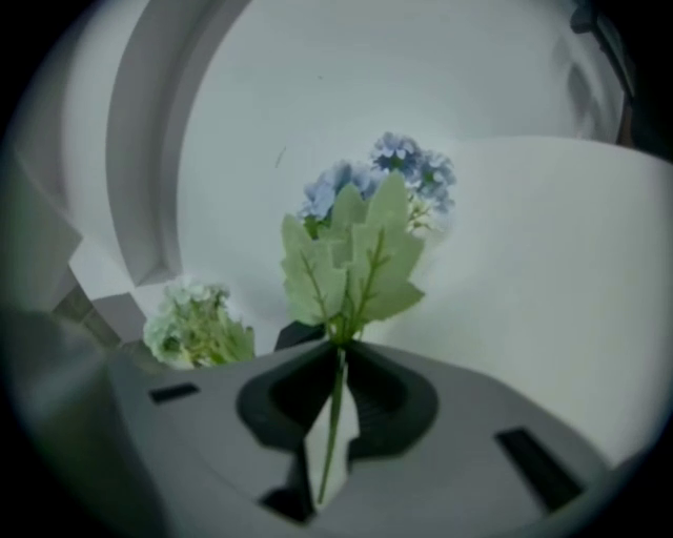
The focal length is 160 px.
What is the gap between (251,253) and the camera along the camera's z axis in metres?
0.408

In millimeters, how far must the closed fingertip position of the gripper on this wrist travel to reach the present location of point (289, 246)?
71

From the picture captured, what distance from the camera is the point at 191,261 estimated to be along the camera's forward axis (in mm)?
449

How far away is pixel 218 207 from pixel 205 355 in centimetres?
36.5

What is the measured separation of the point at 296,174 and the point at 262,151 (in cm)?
8.9

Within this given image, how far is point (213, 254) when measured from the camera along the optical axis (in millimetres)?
423

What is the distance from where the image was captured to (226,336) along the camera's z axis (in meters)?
0.147

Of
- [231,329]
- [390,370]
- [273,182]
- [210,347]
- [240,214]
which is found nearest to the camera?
[390,370]

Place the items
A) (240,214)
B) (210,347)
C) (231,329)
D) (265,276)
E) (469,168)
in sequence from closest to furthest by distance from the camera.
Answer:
(210,347), (231,329), (469,168), (240,214), (265,276)

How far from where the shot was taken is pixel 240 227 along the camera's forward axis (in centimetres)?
36.6

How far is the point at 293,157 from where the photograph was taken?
0.273m

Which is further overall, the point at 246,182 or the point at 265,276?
the point at 265,276

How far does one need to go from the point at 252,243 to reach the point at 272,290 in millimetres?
166

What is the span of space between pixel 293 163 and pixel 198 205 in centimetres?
30.4

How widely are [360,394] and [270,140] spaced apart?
1.310ft

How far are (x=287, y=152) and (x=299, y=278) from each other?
0.289 m

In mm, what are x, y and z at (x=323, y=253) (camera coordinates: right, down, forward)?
(-10, -7, 105)

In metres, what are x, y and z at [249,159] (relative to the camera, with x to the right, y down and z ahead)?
(-0.190, -0.224, 0.275)

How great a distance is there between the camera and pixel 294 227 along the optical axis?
107 millimetres

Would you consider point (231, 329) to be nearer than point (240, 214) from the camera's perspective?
Yes

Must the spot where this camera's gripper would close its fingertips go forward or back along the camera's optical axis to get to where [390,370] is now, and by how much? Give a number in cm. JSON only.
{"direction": "back", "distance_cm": 4.6}

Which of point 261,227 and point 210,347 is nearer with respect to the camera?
point 210,347

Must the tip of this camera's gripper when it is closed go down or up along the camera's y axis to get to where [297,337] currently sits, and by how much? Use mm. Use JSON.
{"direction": "down", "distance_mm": 156}

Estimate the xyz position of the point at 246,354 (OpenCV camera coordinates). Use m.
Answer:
(-0.108, 0.106, 0.155)

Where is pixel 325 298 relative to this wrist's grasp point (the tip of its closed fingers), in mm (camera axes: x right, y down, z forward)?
(-2, -29, 0)

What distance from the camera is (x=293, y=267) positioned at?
110 mm

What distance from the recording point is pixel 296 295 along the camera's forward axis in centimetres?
11.2
